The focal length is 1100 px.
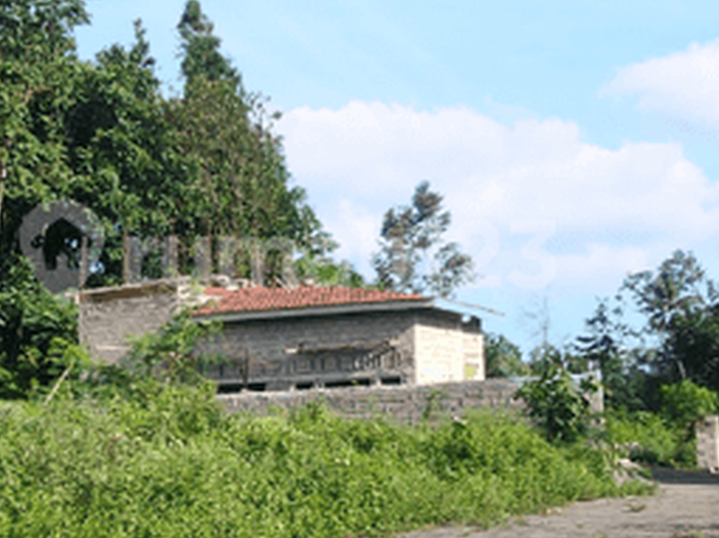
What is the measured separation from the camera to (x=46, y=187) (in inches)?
1176

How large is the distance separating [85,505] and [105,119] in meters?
25.5

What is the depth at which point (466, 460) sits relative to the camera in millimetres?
13454

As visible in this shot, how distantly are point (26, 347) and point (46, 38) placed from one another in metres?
8.86

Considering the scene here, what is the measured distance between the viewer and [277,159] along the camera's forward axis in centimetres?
4382

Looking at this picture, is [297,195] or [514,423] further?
[297,195]

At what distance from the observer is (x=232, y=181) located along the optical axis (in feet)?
134

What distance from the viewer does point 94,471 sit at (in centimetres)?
813

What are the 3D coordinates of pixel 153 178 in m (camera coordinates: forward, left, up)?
(33.06, 6.29, 2.75)

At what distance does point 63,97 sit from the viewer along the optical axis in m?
30.4

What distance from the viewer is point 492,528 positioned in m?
11.2

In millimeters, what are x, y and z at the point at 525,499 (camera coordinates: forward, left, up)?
(12810, -1886, -2649)

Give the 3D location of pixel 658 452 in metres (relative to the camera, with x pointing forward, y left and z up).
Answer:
(25.39, -6.70, -4.13)

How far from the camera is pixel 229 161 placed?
134 feet

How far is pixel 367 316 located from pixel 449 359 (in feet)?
9.12

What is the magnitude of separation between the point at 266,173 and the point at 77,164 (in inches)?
463

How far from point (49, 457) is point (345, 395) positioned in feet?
29.3

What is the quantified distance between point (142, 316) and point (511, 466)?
15.2 metres

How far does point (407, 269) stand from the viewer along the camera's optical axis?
55.7 metres
